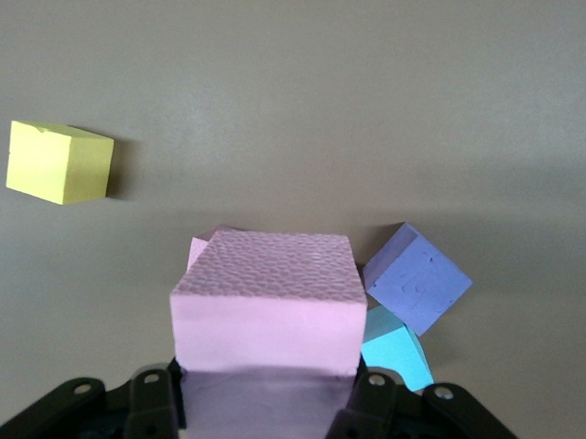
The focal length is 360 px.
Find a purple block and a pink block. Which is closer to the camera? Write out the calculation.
Purple block: at (409, 276), depth ~ 28.1 cm
Pink block: at (263, 299), depth ~ 10.4 cm
Depths: 10.4 < 28.1
Closer to the camera: pink block
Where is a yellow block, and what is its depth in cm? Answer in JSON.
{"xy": [58, 162], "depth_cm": 31.0}
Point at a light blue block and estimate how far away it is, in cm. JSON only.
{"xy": [391, 347], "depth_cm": 29.6}
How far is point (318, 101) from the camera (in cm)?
32.1
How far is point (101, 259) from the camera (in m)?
0.39
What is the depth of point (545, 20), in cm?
28.1
